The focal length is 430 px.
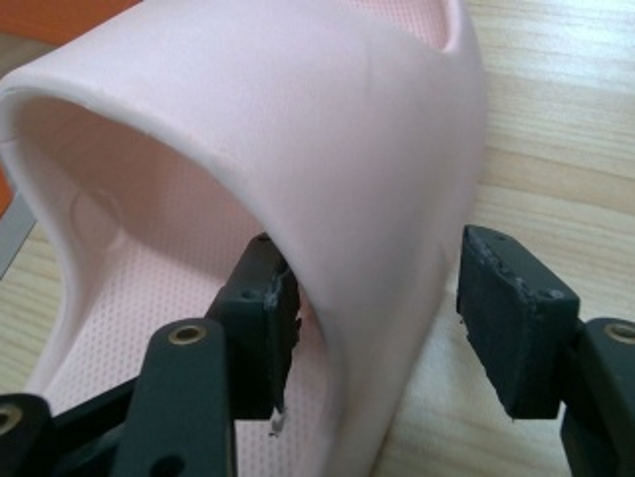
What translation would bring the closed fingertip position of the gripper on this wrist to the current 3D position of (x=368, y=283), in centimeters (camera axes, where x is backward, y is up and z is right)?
(3.1, -0.2, -0.6)

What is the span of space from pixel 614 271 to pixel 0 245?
212 millimetres

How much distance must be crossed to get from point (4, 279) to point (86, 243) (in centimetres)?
8.5

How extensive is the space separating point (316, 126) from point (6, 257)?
15.5 centimetres

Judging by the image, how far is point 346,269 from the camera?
76mm

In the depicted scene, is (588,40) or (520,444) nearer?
(520,444)

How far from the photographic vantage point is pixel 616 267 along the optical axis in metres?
0.121

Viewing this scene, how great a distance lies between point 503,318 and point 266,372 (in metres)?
0.043

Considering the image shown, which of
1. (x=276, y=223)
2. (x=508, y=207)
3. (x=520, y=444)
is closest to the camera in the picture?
(x=276, y=223)

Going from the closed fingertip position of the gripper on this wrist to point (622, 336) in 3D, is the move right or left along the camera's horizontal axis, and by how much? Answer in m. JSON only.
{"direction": "right", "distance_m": 0.031}

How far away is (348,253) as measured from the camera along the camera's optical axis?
7.6 cm

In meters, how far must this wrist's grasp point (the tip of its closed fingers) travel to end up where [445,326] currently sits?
0.030

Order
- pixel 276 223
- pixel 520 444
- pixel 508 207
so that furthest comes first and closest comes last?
pixel 508 207
pixel 520 444
pixel 276 223

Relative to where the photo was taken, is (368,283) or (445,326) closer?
(368,283)

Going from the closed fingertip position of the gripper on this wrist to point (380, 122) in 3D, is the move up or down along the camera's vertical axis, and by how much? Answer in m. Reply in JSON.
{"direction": "up", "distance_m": 0.029}

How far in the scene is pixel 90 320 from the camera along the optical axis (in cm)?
12.7

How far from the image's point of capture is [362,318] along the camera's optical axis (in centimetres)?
8.1

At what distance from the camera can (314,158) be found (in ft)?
0.240

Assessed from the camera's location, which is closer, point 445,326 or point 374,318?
point 374,318

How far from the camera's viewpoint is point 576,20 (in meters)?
0.158

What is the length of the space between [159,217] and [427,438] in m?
0.099

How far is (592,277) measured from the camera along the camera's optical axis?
0.122 meters

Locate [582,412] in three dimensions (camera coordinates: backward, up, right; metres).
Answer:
(-0.064, -0.027, 0.041)

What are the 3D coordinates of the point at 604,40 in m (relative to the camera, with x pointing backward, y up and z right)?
(-0.152, 0.073, 0.106)

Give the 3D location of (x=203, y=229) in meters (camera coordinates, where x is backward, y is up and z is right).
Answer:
(-0.138, 0.003, -0.036)

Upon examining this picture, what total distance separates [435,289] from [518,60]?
0.337 feet

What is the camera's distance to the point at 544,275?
0.073 m
